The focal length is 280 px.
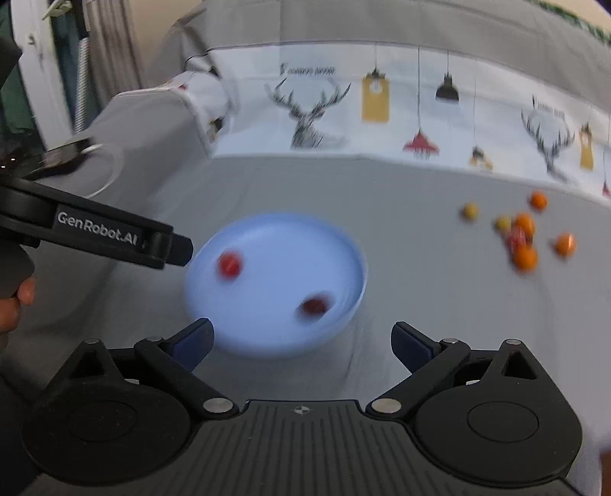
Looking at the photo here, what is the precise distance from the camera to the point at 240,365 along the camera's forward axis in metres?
0.260

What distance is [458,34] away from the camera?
1.386ft

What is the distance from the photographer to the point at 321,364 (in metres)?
0.258

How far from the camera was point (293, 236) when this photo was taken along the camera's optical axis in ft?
1.207

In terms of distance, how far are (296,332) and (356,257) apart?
109 millimetres

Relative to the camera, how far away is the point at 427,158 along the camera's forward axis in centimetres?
51.8

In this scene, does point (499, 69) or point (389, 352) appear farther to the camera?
point (499, 69)

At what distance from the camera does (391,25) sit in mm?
457

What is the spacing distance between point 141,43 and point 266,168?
853mm

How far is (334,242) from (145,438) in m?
0.319

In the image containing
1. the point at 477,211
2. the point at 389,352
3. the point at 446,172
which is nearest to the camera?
the point at 389,352

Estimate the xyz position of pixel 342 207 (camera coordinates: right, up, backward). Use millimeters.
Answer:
(58, 73, -424)

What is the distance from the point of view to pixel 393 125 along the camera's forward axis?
55.6cm

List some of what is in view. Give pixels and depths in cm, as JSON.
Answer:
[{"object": "date", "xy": [315, 305], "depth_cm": 29.4}, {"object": "red fruit", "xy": [230, 263], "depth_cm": 32.7}, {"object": "plate", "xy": [290, 229], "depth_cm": 37.3}]

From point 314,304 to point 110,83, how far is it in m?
0.941

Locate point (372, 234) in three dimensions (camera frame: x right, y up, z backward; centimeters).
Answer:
(9.3, 3.0, -38.0)

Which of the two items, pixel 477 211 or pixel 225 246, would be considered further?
pixel 477 211

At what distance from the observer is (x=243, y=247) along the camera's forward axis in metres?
0.360
